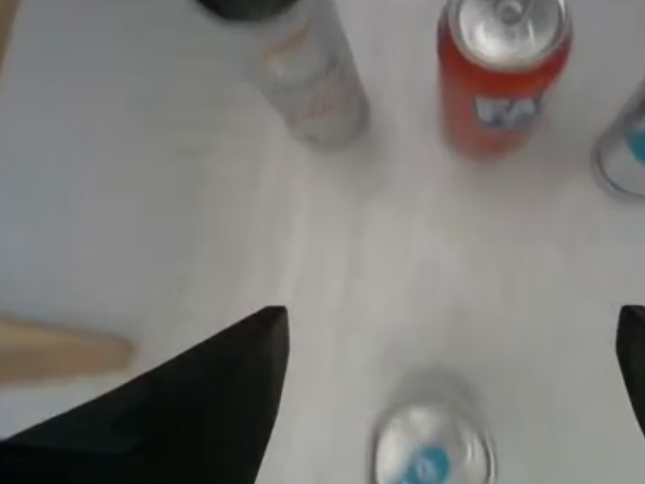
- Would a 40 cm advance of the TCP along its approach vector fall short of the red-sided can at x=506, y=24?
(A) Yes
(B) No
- B
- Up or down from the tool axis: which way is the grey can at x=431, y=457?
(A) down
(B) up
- A
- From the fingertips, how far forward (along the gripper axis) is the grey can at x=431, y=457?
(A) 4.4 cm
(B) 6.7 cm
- B
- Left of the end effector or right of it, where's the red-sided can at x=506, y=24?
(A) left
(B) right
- B
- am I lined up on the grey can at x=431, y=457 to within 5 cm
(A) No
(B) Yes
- A
